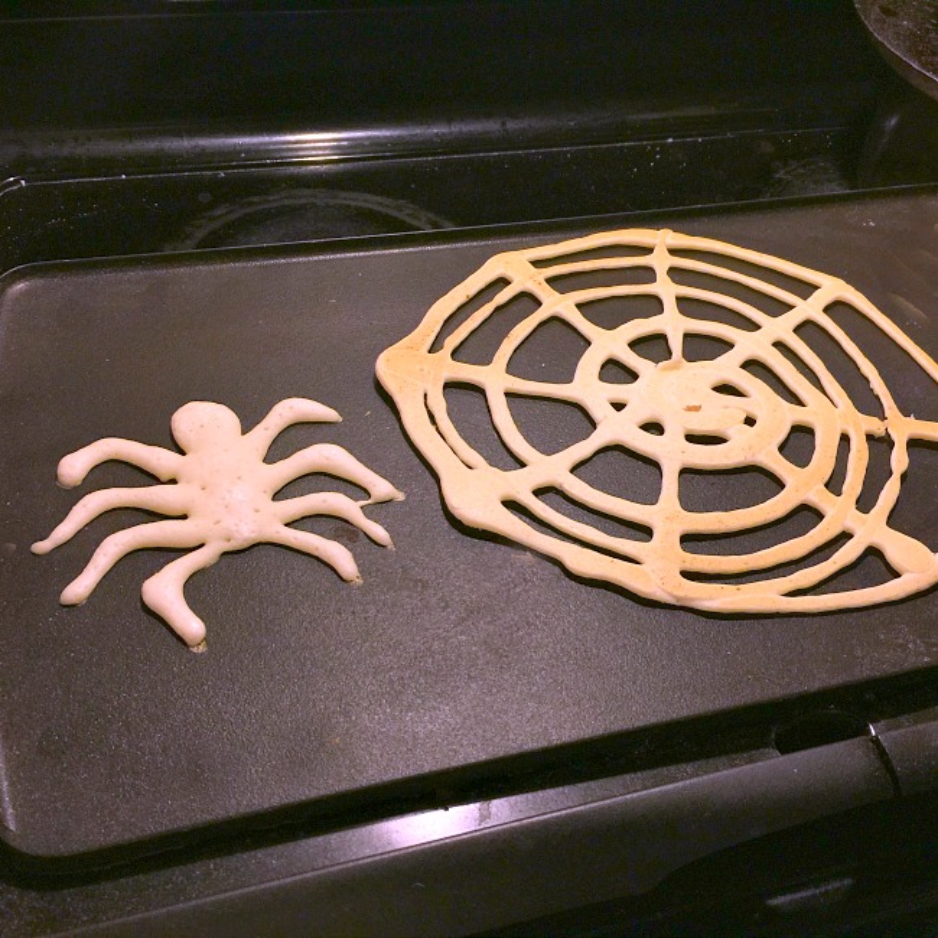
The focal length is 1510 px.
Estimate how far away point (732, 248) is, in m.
0.717
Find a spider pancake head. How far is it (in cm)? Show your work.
Pixel: (204, 424)
Edges: (172, 429), (240, 422)
Apparent size = √((240 - 172)² + (429 - 422)²) = 68 px
Real size ≈ 2.7 cm
Depth = focal length · real size / apparent size = 1510 · 2.7 / 68 = 60.0 cm
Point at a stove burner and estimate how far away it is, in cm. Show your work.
Pixel: (303, 218)
Edges: (165, 247), (445, 218)
Apparent size = √((445 - 165)² + (247 - 218)²) = 281 px
Real size ≈ 14.0 cm
Depth = focal length · real size / apparent size = 1510 · 14.0 / 281 = 75.2 cm
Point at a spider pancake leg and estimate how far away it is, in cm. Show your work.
Pixel: (110, 502)
Edges: (32, 546), (176, 489)
Apparent size = √((176 - 32)² + (546 - 489)²) = 155 px
Real size ≈ 6.0 cm
Depth = focal length · real size / apparent size = 1510 · 6.0 / 155 = 58.5 cm
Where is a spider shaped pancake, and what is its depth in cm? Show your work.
Pixel: (217, 501)
Edges: (32, 547), (378, 475)
Apparent size = √((378 - 32)² + (547 - 475)²) = 353 px
Real size ≈ 13.8 cm
Depth = focal length · real size / apparent size = 1510 · 13.8 / 353 = 59.0 cm
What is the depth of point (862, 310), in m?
0.703
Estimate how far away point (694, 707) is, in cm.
55.4
